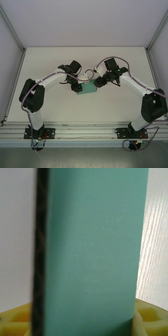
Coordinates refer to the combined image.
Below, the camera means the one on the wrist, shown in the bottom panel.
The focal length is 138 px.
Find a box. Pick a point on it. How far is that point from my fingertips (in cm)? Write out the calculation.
Where the fingertips would meet: pixel (86, 302), depth ~ 9.3 cm
Box: pixel (92, 255), depth ~ 5.7 cm
Ahead = object depth - fingertip depth = 5.7 - 9.3 = -3.6 cm
Right of the fingertips ~ 0.2 cm
Down from the fingertips ~ -3.3 cm
Total distance = sqrt(ahead**2 + right**2 + down**2) = sqrt((-3.6)**2 + 0.2**2 + (-3.3)**2) = 4.9 cm
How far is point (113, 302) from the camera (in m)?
0.061
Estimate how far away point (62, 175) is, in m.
0.051
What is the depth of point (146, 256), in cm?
16.3
